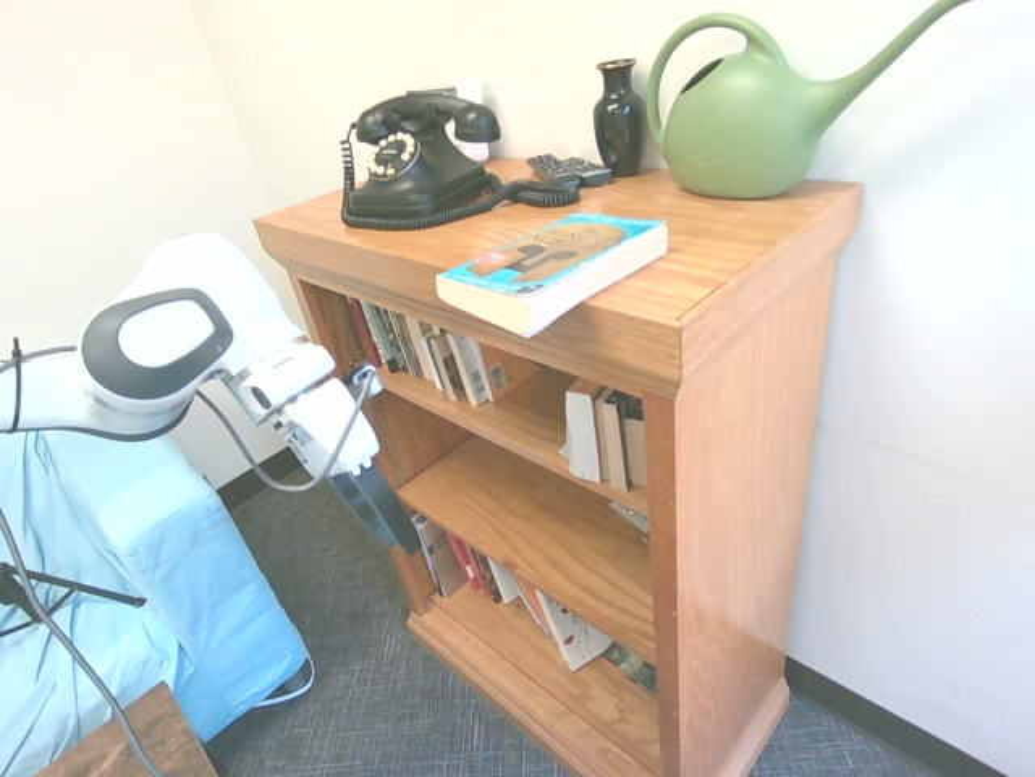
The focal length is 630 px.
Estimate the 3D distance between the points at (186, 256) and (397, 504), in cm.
28.1
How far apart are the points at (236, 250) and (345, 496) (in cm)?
25.7
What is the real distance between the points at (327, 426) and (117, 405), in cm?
17.3
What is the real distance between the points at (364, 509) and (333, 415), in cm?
16.5
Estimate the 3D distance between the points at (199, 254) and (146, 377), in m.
0.124
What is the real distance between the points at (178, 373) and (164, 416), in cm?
8.3
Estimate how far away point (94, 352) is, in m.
0.476
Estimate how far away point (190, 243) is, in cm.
54.8
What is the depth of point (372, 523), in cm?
64.4
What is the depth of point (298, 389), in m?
0.521
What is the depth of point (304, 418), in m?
0.506
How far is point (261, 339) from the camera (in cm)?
55.5
